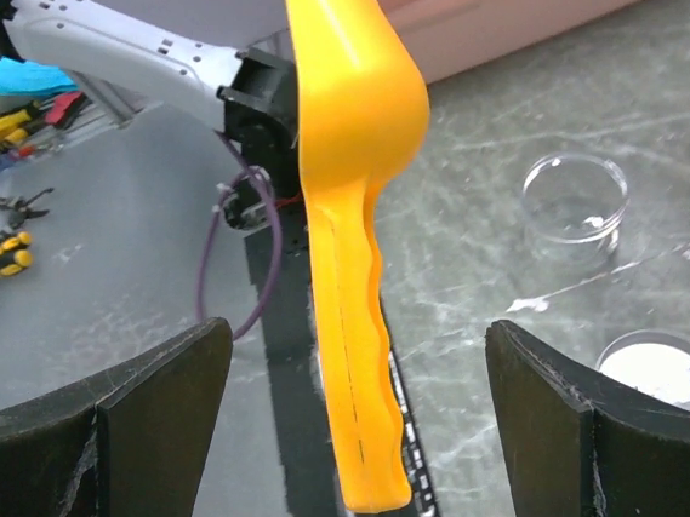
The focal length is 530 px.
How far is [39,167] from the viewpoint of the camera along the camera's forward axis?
821 mm

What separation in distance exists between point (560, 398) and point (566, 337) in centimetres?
35.6

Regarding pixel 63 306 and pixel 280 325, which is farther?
pixel 63 306

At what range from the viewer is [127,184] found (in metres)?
0.72

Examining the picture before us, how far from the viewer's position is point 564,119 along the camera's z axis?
0.52 meters

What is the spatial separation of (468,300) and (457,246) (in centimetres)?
5.8

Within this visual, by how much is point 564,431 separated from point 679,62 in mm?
560

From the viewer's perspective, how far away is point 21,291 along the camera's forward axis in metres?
0.69

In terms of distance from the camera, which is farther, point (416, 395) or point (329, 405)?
point (416, 395)

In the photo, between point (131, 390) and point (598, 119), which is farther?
point (598, 119)

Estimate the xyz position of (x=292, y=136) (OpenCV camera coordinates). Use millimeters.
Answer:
(-47, -113, 492)

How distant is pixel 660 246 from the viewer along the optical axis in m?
0.42

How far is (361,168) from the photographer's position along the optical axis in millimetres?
183

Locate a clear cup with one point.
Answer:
(574, 195)

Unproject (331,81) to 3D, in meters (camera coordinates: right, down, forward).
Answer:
(-0.004, -0.058, 0.173)

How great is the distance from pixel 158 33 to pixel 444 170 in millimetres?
298

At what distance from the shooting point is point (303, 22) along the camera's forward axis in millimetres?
179

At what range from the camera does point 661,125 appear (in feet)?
1.56
